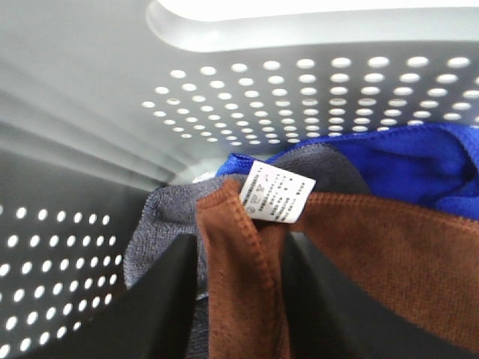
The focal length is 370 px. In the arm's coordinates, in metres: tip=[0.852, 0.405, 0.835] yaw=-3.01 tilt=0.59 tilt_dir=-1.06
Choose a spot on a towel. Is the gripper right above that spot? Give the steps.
Towel: at (360, 261)
Where the gripper would land: (238, 260)
Error right in the image ≈ 0.040 m
Error up in the image ≈ -0.001 m
Image right, in the arm's axes = (cos(yaw), sin(yaw)) = (cos(-3.01), sin(-3.01)) = (-0.991, -0.131)
Image up, in the arm's axes = (-sin(yaw), cos(yaw)) = (0.131, -0.991)
Move = error right × image right + error up × image up = 0.040 × (-0.991, -0.131) + (-0.001) × (0.131, -0.991) = (-0.040, -0.004) m
Target = tip + move = (0.852, 0.405) + (-0.040, -0.004) = (0.812, 0.401) m
Length of the move = √((-0.040)² + (-0.004)²) = 0.040 m
Lined up (within 0.02 m)? 0.040 ≥ 0.02, so no
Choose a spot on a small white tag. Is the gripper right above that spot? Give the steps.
Small white tag: at (277, 192)
Where the gripper would land: (238, 260)
Error right in the image ≈ 0.009 m
Error up in the image ≈ 0.025 m
Image right, in the arm's axes = (cos(yaw), sin(yaw)) = (cos(-3.01), sin(-3.01)) = (-0.991, -0.131)
Image up, in the arm's axes = (-sin(yaw), cos(yaw)) = (0.131, -0.991)
Move = error right × image right + error up × image up = 0.009 × (-0.991, -0.131) + 0.025 × (0.131, -0.991) = (-0.006, -0.026) m
Target = tip + move = (0.852, 0.405) + (-0.006, -0.026) = (0.846, 0.379) m
Length of the move = √((-0.006)² + (-0.026)²) = 0.027 m
Lined up (within 0.02 m)? 0.027 ≥ 0.02, so no
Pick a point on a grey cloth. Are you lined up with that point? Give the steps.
Grey cloth: at (162, 224)
Where the gripper would land: (238, 260)
Error right in the image ≈ -0.050 m
Error up in the image ≈ 0.012 m
Image right, in the arm's axes = (cos(yaw), sin(yaw)) = (cos(-3.01), sin(-3.01)) = (-0.991, -0.131)
Image up, in the arm's axes = (-sin(yaw), cos(yaw)) = (0.131, -0.991)
Move = error right × image right + error up × image up = -0.050 × (-0.991, -0.131) + 0.012 × (0.131, -0.991) = (0.051, -0.005) m
Target = tip + move = (0.852, 0.405) + (0.051, -0.005) = (0.903, 0.400) m
Length of the move = √(0.051² + (-0.005)²) = 0.051 m
Lined up (within 0.02 m)? 0.051 ≥ 0.02, so no
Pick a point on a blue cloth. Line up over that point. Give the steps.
Blue cloth: at (404, 160)
Where the gripper would land: (238, 260)
Error right in the image ≈ 0.064 m
Error up in the image ≈ 0.042 m
Image right, in the arm's axes = (cos(yaw), sin(yaw)) = (cos(-3.01), sin(-3.01)) = (-0.991, -0.131)
Image up, in the arm's axes = (-sin(yaw), cos(yaw)) = (0.131, -0.991)
Move = error right × image right + error up × image up = 0.064 × (-0.991, -0.131) + 0.042 × (0.131, -0.991) = (-0.058, -0.050) m
Target = tip + move = (0.852, 0.405) + (-0.058, -0.050) = (0.794, 0.355) m
Length of the move = √((-0.058)² + (-0.050)²) = 0.077 m
Lined up already (within 0.02 m)? 0.077 ≥ 0.02, so no
